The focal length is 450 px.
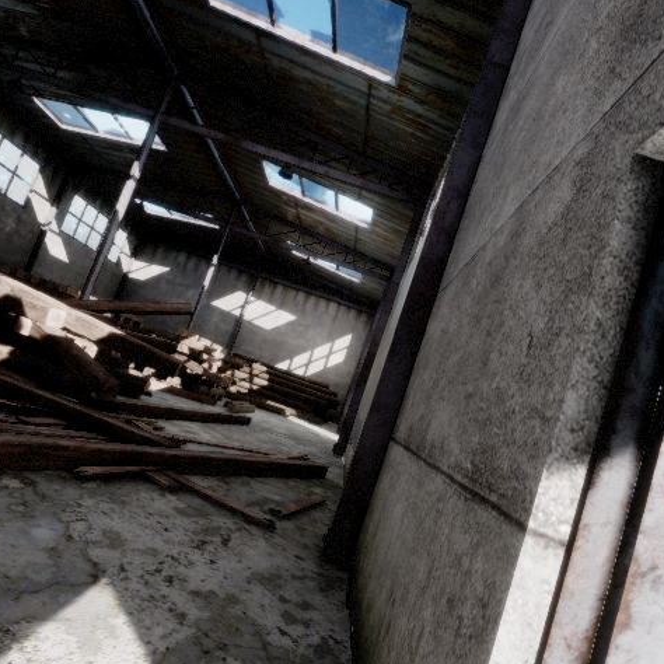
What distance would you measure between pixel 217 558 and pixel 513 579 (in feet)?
8.83

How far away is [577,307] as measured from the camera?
118cm

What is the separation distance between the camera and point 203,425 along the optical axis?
361 inches

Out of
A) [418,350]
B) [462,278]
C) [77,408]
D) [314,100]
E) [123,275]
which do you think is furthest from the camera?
[123,275]

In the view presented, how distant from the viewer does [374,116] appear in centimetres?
1112

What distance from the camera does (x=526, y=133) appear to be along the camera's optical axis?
2.61 meters

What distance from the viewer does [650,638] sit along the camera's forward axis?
36.6 inches

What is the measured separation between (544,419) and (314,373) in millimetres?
26859

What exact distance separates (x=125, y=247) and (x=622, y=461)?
30734mm

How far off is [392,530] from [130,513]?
216 centimetres

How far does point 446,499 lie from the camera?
5.67 ft

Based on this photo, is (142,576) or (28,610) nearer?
(28,610)

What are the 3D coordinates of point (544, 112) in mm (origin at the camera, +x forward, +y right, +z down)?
(2344, 1101, -1126)

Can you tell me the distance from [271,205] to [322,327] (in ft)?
32.4

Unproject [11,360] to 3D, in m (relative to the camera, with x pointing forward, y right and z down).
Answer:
(6.13, -4.28, 0.40)

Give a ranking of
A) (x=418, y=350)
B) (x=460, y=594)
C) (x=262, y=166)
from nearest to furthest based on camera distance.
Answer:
(x=460, y=594) < (x=418, y=350) < (x=262, y=166)

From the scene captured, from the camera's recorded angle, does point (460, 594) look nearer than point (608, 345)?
No

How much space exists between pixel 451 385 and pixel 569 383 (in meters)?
1.21

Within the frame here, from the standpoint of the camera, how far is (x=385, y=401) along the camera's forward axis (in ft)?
12.9

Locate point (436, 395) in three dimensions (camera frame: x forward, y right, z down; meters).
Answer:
(2.58, 0.61, 0.38)

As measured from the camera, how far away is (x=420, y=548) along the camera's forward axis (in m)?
1.84

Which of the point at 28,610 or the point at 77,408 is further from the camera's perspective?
the point at 77,408

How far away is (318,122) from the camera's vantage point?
12.5 meters
